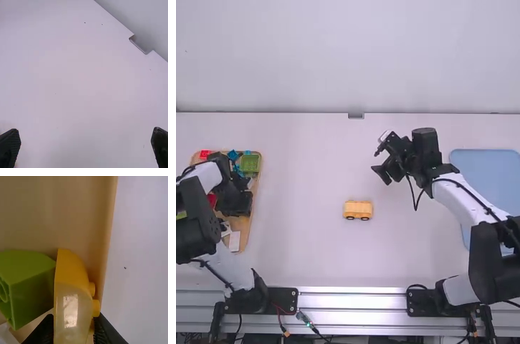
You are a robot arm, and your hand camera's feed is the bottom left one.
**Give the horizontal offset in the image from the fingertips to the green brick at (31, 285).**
0.020 metres left.

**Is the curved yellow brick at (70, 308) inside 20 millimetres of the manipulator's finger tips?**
No.

